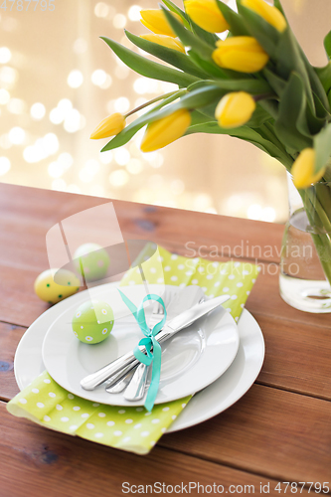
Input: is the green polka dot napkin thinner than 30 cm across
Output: yes
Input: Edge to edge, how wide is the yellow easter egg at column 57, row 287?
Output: ~4.2 cm
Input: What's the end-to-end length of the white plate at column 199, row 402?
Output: ~25.9 cm
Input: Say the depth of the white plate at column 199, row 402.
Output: ~72.5 cm
